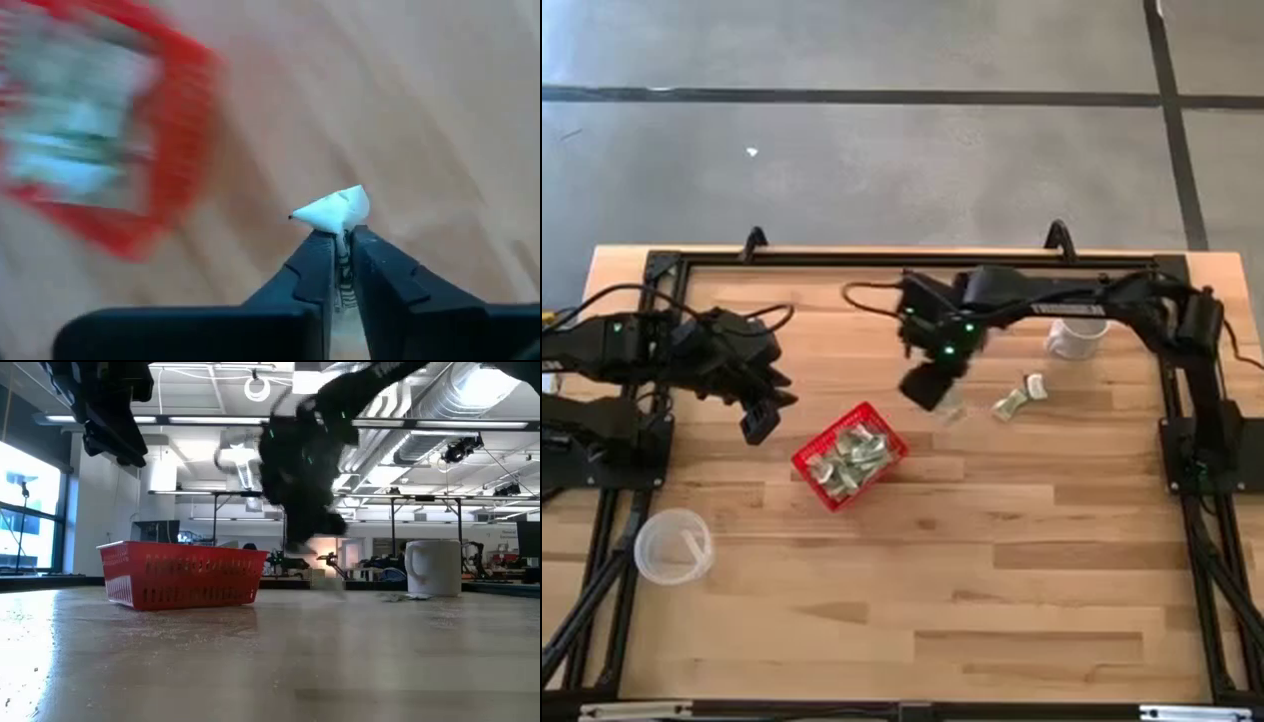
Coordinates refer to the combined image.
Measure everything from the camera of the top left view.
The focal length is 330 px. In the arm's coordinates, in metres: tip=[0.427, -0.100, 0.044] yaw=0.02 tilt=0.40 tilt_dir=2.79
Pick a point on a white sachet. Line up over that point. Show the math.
White sachet: at (333, 209)
Where the gripper would land: (373, 199)
Error right in the picture ≈ -0.003 m
Error up in the picture ≈ 0.010 m, ignoring height (the point only appears below the landing spot because of the viewpoint)
Picture right, in the arm's axes = (cos(yaw), sin(yaw)) = (cos(0.02), sin(0.02)) = (1.000, 0.020)
Picture up, in the arm's axes = (-sin(yaw), cos(yaw)) = (-0.020, 1.000)
Move = error right × picture right + error up × picture up = -0.003 × (1.000, 0.020) + 0.010 × (-0.020, 1.000) = (-0.003, 0.010) m
Target = tip + move = (0.427, -0.100) + (-0.003, 0.010) = (0.424, -0.090) m
Distance to move = √((-0.003)² + 0.010²) = 0.010 m
Lined up before moving (within 0.02 m)? 0.010 < 0.02, so yes
